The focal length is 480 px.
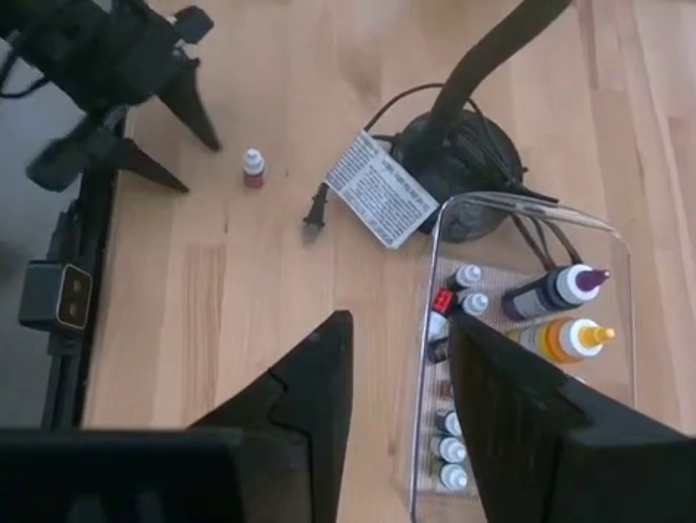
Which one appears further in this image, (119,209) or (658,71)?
(658,71)

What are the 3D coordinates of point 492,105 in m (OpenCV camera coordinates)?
(0.152, -0.165, 0.500)

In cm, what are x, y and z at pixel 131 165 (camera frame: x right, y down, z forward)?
(-17.0, -7.5, 37.8)

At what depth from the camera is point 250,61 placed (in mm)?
471

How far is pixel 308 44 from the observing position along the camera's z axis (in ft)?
1.592

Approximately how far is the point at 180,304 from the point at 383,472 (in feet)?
0.712

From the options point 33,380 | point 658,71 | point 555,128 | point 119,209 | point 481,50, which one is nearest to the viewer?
point 481,50

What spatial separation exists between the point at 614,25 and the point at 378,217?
0.399 metres

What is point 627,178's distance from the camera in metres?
0.501

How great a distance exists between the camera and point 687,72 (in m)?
0.554

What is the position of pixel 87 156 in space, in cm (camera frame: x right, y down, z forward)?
(-18.5, -7.5, 34.2)

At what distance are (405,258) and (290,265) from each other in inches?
4.13

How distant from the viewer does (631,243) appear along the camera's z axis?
0.481m

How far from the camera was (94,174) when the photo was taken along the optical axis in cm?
41.8

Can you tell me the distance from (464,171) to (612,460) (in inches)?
16.18

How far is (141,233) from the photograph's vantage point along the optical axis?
0.412 meters

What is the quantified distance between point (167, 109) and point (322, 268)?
0.208 m

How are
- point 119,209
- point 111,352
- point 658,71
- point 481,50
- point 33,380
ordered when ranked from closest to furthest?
point 481,50 < point 111,352 < point 119,209 < point 658,71 < point 33,380

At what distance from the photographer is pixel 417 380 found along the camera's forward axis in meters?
0.412

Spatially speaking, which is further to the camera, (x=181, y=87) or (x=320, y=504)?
(x=181, y=87)

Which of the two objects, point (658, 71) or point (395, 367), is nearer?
point (395, 367)

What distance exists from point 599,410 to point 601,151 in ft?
1.712

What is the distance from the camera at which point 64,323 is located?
1.112 feet
